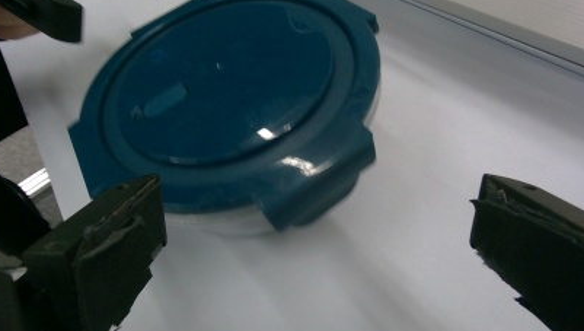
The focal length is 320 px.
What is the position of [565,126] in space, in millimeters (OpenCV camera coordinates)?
(157, -22, 181)

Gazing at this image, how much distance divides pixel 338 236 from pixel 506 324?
8.1cm

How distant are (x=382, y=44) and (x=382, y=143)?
0.306 feet

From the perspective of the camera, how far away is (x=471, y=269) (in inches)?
5.93

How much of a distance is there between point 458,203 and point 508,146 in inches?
1.91

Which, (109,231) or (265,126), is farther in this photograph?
(265,126)

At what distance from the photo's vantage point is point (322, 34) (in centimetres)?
15.0

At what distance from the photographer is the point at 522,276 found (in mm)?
73

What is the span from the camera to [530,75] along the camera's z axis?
0.670ft

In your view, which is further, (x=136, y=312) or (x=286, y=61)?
(x=136, y=312)

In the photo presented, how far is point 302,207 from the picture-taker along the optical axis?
11.5 cm

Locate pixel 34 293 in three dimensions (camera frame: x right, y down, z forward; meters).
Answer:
(-0.046, 0.023, 0.055)

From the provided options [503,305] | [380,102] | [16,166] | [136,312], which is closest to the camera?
[503,305]

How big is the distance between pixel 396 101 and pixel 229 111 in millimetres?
126

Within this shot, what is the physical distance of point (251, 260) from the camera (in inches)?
6.75

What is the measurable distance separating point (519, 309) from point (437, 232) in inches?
1.77

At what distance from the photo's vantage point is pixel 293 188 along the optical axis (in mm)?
112

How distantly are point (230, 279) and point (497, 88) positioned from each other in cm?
20.1

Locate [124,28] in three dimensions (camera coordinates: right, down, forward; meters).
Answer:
(-0.168, -0.138, 0.315)

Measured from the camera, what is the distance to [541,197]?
7.4 centimetres

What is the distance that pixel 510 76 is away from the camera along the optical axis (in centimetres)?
20.7

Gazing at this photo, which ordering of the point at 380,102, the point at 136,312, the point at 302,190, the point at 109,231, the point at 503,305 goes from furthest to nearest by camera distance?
the point at 380,102
the point at 136,312
the point at 503,305
the point at 302,190
the point at 109,231

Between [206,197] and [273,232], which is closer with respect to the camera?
[206,197]
